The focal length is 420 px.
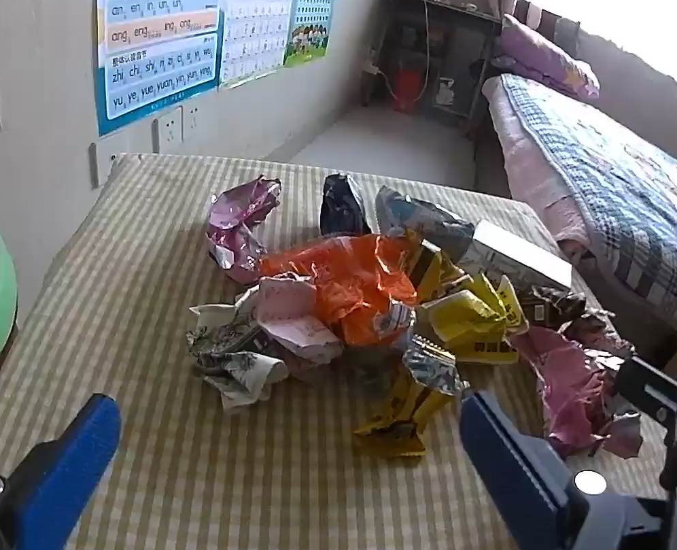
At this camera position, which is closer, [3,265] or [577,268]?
[3,265]

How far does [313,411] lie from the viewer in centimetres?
24.6

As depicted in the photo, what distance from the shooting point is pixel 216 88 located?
91.2cm

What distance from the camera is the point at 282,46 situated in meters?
1.149

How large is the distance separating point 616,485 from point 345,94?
206.1 centimetres

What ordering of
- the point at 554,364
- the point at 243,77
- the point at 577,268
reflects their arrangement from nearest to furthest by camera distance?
the point at 554,364, the point at 577,268, the point at 243,77

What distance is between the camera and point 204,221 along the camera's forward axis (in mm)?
373

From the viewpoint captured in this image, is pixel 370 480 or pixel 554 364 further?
pixel 554 364

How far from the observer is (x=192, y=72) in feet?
2.592

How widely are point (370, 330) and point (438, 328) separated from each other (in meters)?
0.062

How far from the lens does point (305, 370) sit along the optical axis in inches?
9.96

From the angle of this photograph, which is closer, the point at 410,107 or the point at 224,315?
the point at 224,315

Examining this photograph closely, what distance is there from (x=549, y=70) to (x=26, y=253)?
227.5 cm

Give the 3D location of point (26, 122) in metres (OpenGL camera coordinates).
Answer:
(-0.438, 0.223, -0.444)

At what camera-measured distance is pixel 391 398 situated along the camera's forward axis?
9.74 inches

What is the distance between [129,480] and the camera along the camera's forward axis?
0.182m

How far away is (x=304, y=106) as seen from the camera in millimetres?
1521

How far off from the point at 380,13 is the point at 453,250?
91.41 inches

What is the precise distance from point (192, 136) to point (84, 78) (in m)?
0.380

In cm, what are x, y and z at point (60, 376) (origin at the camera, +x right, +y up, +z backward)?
(-17.2, -6.4, -21.5)

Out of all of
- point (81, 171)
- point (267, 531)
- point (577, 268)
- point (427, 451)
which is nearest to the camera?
point (267, 531)

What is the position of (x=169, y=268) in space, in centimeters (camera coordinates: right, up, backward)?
(-13.3, 0.5, -31.3)

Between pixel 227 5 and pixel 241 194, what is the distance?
0.723 metres
